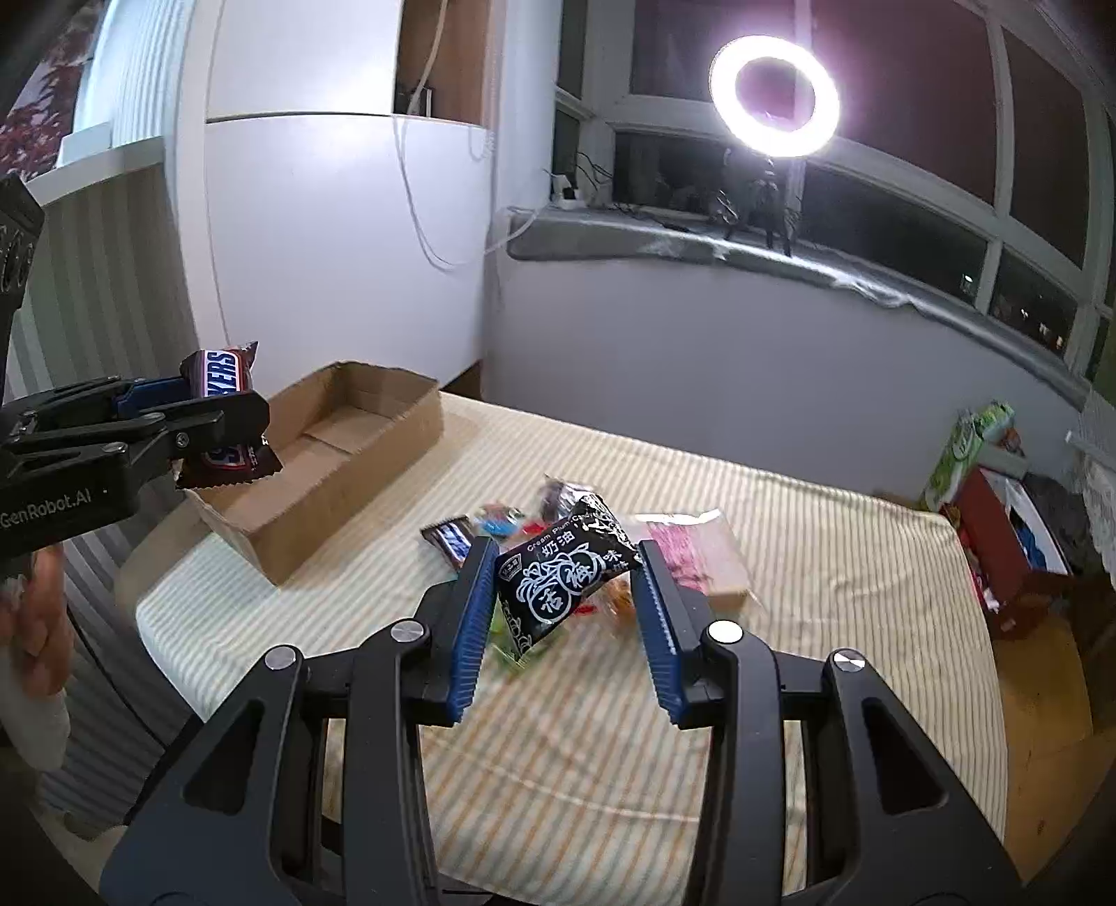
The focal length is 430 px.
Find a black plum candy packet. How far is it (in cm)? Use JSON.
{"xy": [544, 577], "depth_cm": 10.4}
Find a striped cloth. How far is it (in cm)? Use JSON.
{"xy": [563, 791], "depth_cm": 17.4}
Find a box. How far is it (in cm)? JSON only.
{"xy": [347, 429], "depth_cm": 44.2}
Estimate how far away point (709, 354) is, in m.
0.792
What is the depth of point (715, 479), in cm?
41.1
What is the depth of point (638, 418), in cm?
92.4
